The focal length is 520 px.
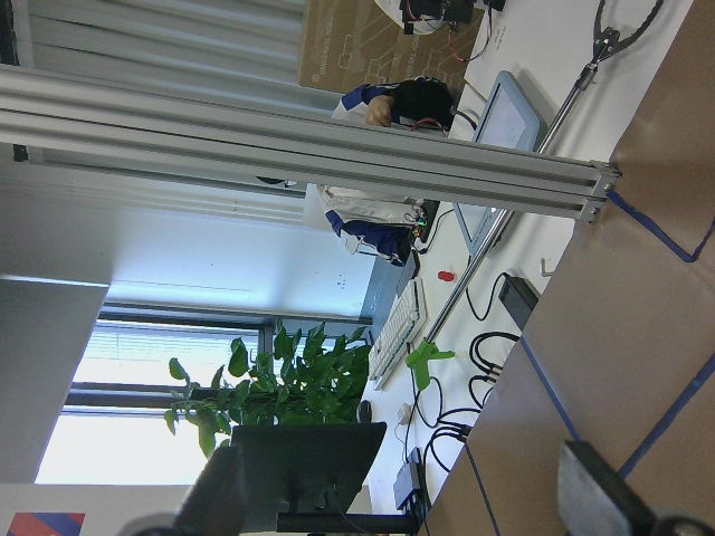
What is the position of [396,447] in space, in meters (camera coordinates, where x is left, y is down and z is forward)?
(-0.097, 0.481, 1.394)

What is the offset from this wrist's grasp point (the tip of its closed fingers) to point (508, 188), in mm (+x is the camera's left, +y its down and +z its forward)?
(-147, -143, 393)

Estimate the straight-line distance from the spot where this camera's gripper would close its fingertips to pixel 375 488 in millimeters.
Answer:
1487

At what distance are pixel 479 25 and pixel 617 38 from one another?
1.929 ft

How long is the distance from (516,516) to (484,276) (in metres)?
0.44

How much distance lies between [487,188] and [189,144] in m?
0.30

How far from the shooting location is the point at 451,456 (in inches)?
38.84

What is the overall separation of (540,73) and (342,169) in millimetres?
551

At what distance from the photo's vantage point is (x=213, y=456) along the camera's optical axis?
0.455ft

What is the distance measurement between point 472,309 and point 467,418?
21.1cm

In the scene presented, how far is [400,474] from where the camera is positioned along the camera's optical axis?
1.29 m

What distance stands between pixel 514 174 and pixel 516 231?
0.38m

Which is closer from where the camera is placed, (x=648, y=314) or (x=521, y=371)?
(x=648, y=314)

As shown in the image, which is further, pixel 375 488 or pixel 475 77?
pixel 375 488

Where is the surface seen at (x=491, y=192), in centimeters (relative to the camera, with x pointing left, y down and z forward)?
(-14.0, -8.0, 55.3)

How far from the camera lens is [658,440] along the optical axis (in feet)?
1.60

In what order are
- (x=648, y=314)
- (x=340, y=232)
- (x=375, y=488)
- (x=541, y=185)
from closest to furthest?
(x=648, y=314) < (x=541, y=185) < (x=375, y=488) < (x=340, y=232)

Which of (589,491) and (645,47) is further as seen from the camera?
(645,47)

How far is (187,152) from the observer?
0.48m

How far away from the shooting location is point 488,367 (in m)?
0.87

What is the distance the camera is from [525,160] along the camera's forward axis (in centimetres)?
54.0

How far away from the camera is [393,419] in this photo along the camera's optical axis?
1.46 meters

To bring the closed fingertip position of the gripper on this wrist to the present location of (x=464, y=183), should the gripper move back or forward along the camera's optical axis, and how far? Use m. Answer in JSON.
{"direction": "forward", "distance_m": 0.381}

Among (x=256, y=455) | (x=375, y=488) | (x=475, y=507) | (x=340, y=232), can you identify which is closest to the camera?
(x=475, y=507)

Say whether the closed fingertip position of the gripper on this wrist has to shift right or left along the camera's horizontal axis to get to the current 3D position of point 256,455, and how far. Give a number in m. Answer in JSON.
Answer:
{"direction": "left", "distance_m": 0.221}

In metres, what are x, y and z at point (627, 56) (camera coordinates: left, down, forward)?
(-0.353, -0.280, 0.683)

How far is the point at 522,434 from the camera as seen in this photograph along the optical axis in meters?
0.71
